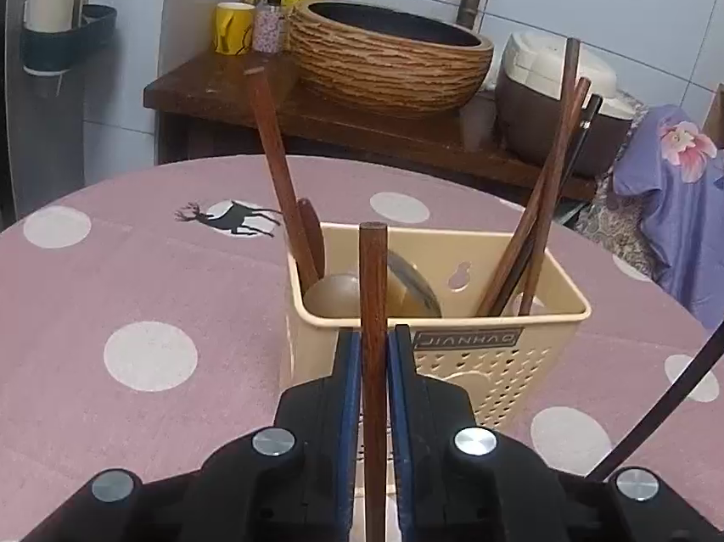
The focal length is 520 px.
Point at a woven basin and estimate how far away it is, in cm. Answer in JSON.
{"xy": [375, 58], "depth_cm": 79.9}
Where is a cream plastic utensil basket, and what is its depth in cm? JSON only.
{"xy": [493, 357], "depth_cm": 23.3}
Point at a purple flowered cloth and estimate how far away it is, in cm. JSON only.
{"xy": [710, 203], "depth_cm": 78.4}
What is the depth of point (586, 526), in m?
0.063
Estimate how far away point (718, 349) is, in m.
0.141
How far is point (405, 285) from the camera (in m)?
0.233
